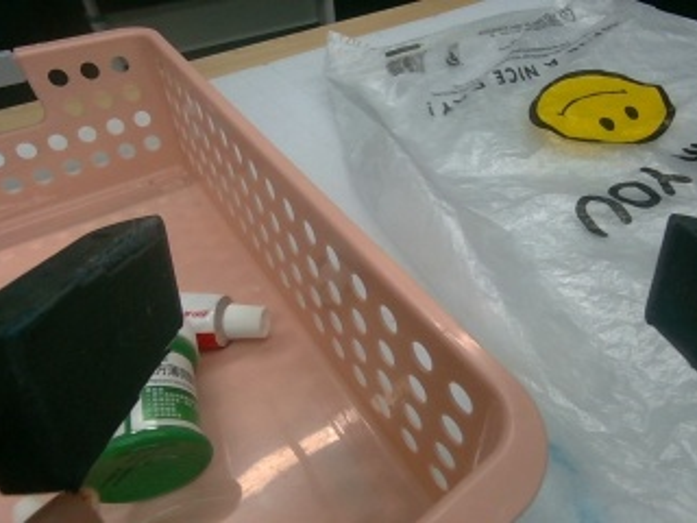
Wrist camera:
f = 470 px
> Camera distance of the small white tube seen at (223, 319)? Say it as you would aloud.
twenty centimetres
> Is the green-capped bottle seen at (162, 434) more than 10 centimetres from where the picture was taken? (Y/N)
Y
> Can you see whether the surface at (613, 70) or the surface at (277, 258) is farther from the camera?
the surface at (613, 70)
